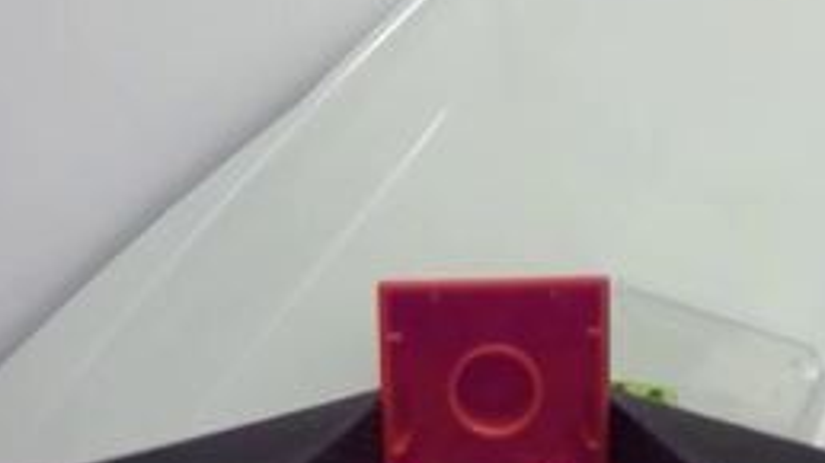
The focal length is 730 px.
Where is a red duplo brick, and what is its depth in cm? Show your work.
Position in the image: (497, 384)
Opposite edges: (382, 389), (605, 389)
Size in pixels = 605 − 382 = 223 px
Actual size ≈ 3.2 cm
Distance = focal length × actual size / size in pixels = 730 × 3.2 / 223 = 10.5 cm
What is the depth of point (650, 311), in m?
0.349
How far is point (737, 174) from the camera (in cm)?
39.0
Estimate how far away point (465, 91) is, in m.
0.275
